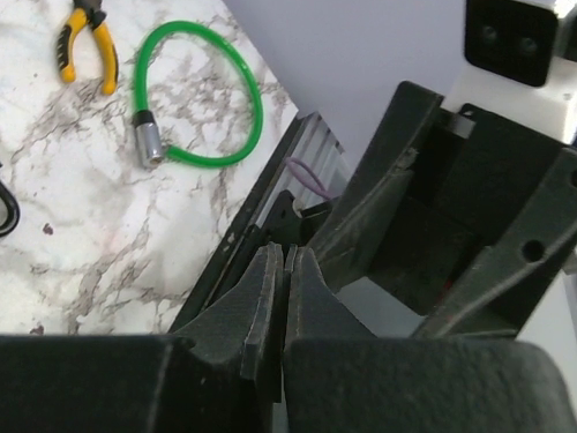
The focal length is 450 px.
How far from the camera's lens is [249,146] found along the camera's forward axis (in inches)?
23.60

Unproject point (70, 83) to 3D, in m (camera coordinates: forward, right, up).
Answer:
(0.426, -0.203, 0.124)

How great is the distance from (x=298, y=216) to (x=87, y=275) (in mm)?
316

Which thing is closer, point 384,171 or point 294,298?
point 294,298

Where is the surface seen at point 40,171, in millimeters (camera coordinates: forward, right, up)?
(380, -204, 37)

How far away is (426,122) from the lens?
197mm

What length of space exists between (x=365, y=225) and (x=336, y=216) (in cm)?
1.5

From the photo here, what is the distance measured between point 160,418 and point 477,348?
0.027 m

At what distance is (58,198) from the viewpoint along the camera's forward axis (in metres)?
0.385

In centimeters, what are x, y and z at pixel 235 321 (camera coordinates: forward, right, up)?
(8.6, -1.0, -2.0)

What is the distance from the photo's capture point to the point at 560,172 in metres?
0.166

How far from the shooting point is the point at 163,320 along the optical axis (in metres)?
0.432

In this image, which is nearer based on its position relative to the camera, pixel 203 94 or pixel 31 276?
pixel 31 276

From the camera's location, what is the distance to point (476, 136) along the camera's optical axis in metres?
0.196

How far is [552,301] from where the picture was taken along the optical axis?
232.2 centimetres

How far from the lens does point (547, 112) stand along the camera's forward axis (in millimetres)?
190

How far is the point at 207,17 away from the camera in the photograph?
62.7 centimetres

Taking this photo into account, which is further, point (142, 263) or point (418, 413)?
point (142, 263)

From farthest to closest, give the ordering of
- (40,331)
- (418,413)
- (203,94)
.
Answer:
1. (203,94)
2. (40,331)
3. (418,413)

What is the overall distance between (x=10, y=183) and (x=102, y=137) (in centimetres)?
10.0

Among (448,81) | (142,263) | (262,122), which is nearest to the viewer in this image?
(142,263)

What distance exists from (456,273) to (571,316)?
248.3 centimetres

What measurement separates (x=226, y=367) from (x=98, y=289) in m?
0.374
